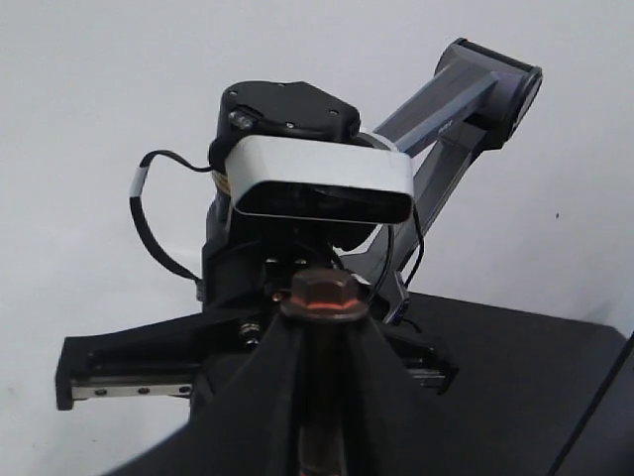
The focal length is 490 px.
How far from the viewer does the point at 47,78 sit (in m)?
0.607

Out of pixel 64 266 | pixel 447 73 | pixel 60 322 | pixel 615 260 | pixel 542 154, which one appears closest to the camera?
pixel 447 73

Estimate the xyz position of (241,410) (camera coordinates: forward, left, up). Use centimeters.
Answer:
(7.4, 1.2, -2.9)

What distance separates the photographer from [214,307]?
0.199m

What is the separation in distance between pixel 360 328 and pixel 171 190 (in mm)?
656

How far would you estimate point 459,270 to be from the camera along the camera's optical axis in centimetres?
103.6

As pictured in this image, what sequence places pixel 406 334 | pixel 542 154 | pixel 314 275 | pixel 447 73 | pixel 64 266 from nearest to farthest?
pixel 314 275, pixel 406 334, pixel 447 73, pixel 64 266, pixel 542 154

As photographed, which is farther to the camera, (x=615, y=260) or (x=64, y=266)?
(x=615, y=260)

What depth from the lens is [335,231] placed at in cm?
23.4

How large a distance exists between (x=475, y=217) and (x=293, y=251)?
82.2 centimetres

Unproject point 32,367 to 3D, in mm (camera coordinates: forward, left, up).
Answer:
(489, 282, -149)

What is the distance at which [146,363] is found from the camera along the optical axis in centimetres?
18.4

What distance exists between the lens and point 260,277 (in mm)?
208

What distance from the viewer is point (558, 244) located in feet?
3.576

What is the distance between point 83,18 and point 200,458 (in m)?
0.647

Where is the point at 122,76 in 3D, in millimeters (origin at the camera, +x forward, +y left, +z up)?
(632, 250, 179)

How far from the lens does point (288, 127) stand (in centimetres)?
20.3

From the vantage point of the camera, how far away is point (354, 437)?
0.285 feet

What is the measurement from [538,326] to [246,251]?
1.028 m

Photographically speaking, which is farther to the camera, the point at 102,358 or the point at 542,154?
the point at 542,154

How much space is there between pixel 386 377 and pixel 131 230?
0.706 m

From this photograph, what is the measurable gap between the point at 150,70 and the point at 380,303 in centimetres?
41.6
